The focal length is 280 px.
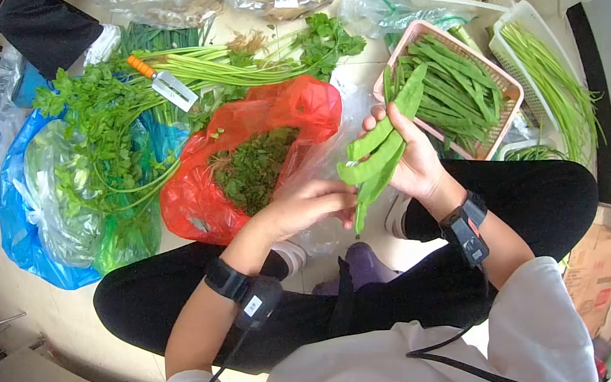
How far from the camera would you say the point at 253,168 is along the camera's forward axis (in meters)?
0.639

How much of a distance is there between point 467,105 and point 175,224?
689 millimetres

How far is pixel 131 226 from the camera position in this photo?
54.4 centimetres

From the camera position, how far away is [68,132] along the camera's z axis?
1.469 ft

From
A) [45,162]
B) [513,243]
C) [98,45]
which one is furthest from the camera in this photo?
[98,45]

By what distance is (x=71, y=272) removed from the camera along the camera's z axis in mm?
571

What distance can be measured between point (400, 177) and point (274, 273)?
1.310 feet

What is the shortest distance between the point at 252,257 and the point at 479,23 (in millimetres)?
917

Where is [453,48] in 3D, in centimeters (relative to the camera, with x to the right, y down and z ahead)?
(36.4, -33.5, 53.5)

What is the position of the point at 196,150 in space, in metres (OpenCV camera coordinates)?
(-0.252, -0.093, 0.603)

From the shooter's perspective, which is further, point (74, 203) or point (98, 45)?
point (98, 45)

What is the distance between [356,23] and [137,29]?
0.663 m

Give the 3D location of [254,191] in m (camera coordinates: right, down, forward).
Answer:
(-0.126, 0.000, 0.672)

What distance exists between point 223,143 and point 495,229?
557 millimetres

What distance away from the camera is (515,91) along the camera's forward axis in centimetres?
48.9

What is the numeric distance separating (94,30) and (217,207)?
70.4 cm

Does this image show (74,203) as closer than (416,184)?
No

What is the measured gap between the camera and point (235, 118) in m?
0.549

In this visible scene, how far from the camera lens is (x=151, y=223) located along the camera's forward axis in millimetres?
622

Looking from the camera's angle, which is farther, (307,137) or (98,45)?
(98,45)

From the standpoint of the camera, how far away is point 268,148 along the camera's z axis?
616 millimetres

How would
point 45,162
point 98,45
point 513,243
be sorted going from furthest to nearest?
1. point 98,45
2. point 45,162
3. point 513,243

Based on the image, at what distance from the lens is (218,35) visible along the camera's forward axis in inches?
26.71
